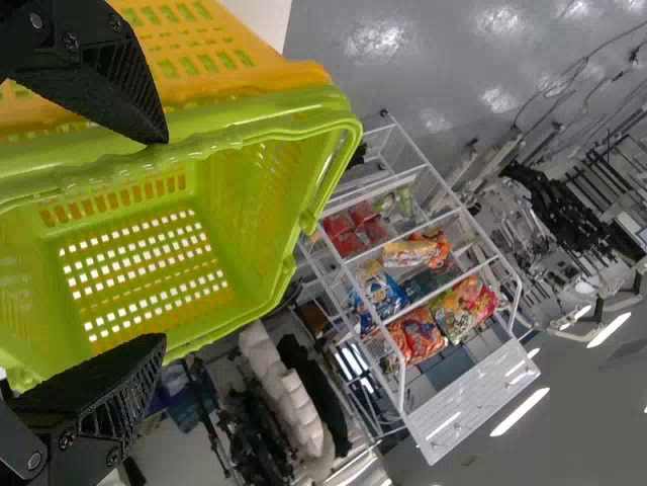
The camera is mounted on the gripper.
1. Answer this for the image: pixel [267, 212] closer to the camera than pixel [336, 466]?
Yep.
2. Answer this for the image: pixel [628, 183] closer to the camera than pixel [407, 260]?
Nope.
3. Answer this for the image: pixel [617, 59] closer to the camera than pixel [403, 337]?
Nope.
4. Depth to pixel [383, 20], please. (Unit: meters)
~1.54 m.
